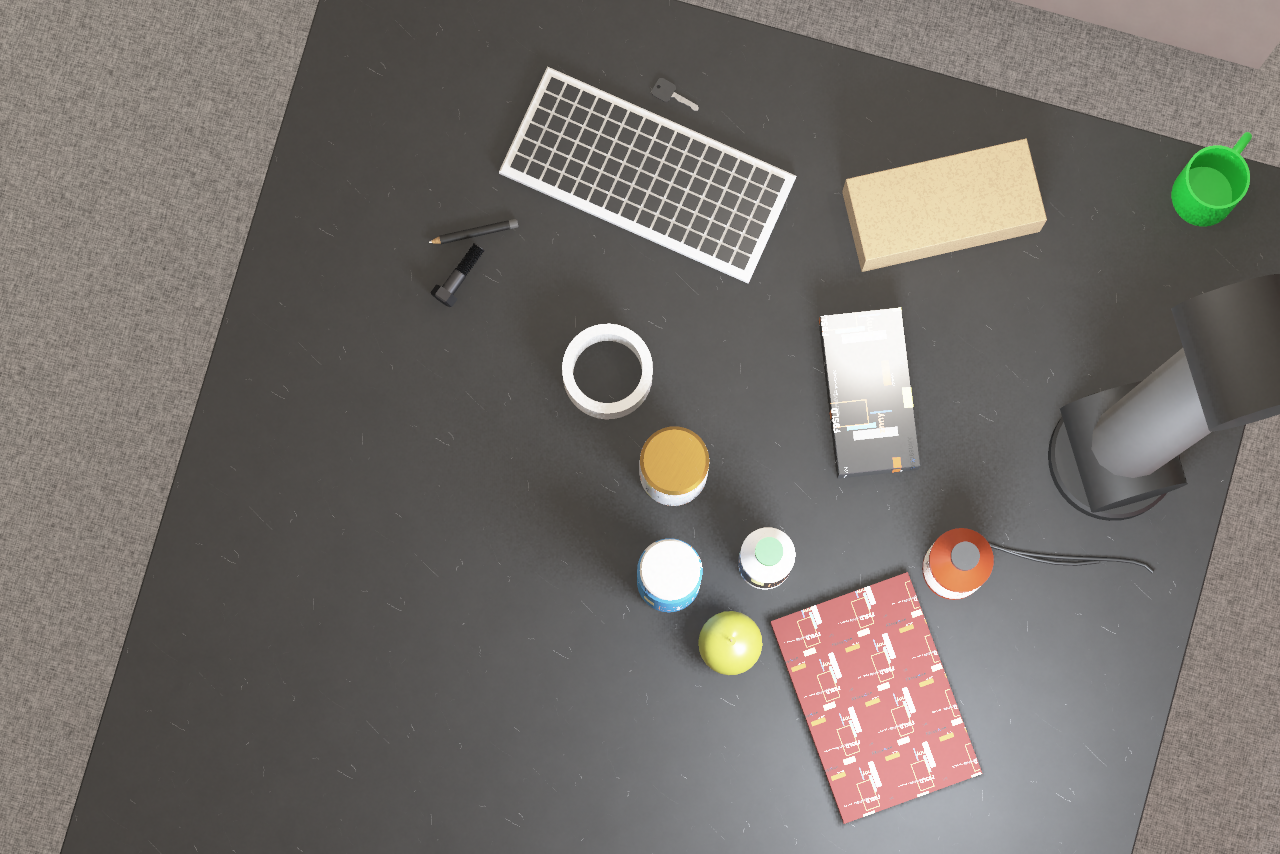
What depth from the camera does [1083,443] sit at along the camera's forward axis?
12.581ft

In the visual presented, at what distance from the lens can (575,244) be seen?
3988 millimetres

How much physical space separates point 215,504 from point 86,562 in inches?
37.48

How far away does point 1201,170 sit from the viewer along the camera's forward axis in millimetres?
3997

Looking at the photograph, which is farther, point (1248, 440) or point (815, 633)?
point (1248, 440)

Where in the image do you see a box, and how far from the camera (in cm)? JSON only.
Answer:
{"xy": [944, 205], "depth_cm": 392.2}

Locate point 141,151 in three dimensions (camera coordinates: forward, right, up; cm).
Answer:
(492.8, -67.9, 37.5)

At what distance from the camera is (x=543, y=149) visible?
3.98m

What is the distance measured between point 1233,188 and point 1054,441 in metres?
0.35

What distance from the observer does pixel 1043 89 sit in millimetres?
4943

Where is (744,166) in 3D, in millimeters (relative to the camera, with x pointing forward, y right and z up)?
(3983, 115, 287)

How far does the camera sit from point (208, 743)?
3915mm

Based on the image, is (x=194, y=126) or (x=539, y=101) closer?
(x=539, y=101)

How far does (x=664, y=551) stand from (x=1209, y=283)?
691mm

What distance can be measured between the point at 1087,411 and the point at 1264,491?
3.654 feet

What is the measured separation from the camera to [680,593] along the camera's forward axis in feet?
12.46

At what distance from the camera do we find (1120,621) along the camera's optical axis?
393.5 centimetres
